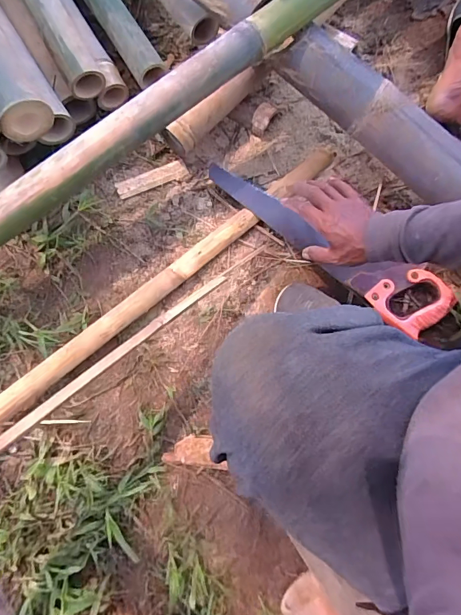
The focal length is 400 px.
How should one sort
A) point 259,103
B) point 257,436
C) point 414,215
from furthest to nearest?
point 259,103 → point 414,215 → point 257,436

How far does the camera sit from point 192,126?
67.4 centimetres

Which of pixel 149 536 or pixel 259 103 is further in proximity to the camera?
pixel 259 103

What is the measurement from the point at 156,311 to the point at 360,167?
1.538ft

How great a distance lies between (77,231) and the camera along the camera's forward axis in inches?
26.78

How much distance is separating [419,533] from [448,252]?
37.3cm

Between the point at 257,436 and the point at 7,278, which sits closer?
the point at 257,436

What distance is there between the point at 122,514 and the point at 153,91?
2.002 ft

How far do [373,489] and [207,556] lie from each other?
1.436 feet

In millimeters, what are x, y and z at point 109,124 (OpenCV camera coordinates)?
(-171, -260, 515)

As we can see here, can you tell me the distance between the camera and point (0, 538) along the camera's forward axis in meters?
0.626

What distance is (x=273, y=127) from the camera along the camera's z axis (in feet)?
2.455

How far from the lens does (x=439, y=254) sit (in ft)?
1.577

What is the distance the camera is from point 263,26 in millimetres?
530

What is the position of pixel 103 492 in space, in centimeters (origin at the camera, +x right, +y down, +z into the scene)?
(-18.4, 25.2, 62.3)

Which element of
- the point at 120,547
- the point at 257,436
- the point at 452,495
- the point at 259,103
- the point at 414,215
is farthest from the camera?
the point at 259,103

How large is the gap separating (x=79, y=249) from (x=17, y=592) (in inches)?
19.56

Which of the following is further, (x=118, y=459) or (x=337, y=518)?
(x=118, y=459)

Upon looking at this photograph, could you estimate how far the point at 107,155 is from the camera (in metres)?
0.526

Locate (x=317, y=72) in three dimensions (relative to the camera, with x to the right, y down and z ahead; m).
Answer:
(0.142, -0.389, 0.600)

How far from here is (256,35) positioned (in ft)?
1.743

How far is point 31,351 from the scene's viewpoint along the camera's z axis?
0.663 m

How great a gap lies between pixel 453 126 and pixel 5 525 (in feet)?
3.327
